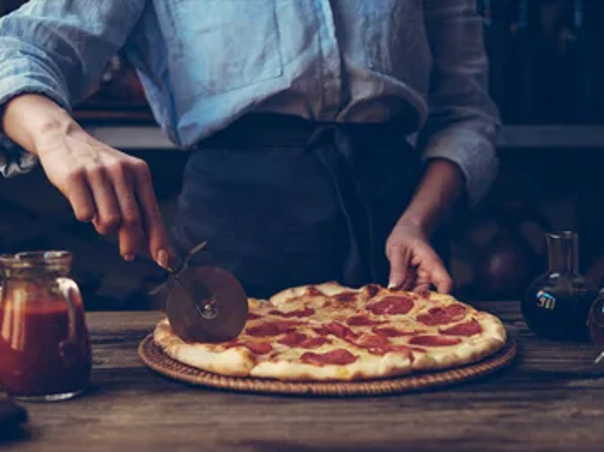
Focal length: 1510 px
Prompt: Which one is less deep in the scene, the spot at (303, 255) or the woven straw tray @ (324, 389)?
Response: woven straw tray @ (324, 389)

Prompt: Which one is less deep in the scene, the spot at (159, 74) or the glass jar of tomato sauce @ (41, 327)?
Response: glass jar of tomato sauce @ (41, 327)

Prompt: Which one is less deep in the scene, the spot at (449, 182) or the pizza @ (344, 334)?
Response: pizza @ (344, 334)

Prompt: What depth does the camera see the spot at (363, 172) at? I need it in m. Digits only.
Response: 1.789

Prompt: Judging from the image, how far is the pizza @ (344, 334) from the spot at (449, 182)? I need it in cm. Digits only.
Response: 47.1

